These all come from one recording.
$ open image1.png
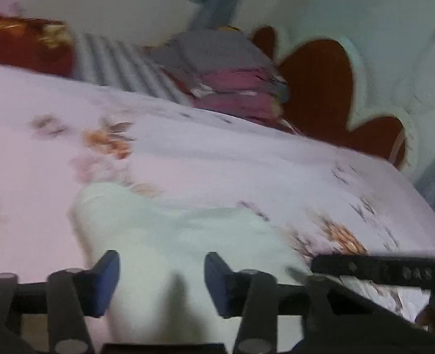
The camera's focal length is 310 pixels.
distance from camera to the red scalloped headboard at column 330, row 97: 1.53 meters
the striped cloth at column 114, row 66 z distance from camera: 1.29 meters
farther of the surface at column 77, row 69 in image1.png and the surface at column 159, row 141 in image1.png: the surface at column 77, row 69 in image1.png
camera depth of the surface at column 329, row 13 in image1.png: 1.61 meters
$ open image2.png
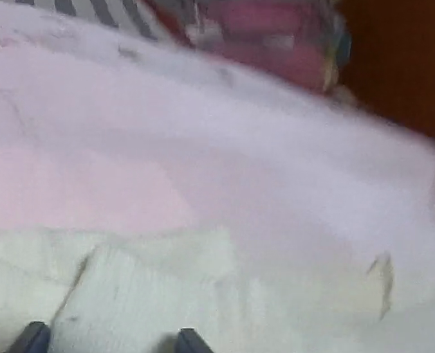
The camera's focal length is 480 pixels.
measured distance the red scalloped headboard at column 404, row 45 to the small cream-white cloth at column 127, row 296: 1.48 meters
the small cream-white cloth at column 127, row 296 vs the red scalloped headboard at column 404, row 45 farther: the red scalloped headboard
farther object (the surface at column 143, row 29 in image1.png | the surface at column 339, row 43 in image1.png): the surface at column 143, row 29 in image1.png
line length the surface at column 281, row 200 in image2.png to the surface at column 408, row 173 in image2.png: 0.28 meters
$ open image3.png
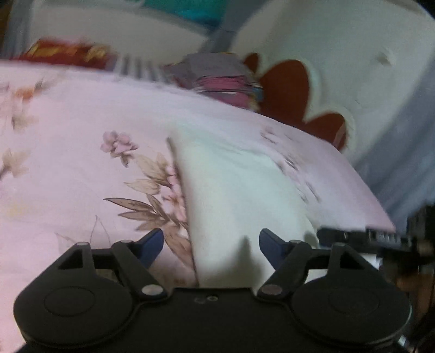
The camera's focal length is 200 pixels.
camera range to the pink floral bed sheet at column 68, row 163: 0.17 meters
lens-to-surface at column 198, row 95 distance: 0.48 meters
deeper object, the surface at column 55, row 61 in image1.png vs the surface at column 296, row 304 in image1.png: the surface at column 55, row 61 in image1.png
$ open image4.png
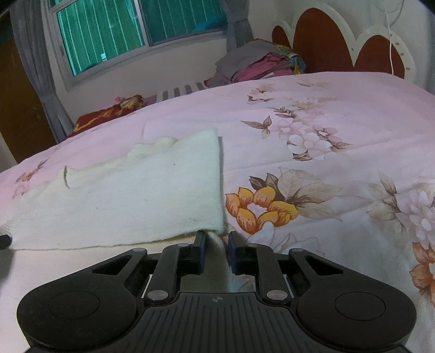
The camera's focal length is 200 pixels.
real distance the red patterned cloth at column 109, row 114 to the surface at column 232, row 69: 0.88 meters
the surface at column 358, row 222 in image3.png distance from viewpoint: 0.46 meters
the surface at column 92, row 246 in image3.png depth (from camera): 0.14 meters
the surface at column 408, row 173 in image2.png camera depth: 0.51 meters
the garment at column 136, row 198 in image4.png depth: 0.20 meters
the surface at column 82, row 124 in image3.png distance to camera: 0.22 meters
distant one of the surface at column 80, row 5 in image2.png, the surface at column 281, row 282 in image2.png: the surface at column 80, row 5 in image2.png
